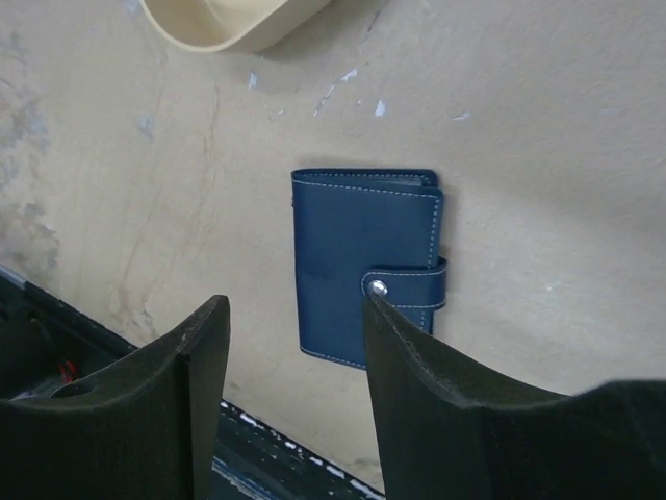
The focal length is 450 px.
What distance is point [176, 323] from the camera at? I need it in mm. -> Point [176, 323] appears at a camera distance of 324 mm.
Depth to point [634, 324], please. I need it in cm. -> The estimated depth of point [634, 324] from the camera is 20.4 cm.
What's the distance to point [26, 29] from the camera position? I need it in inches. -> From where the picture was taken, point [26, 29] is about 11.3 in away.
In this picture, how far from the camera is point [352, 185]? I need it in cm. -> The camera sees point [352, 185] at a depth of 21.9 cm.
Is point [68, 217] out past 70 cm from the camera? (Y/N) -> N
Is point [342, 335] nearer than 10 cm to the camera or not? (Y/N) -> N
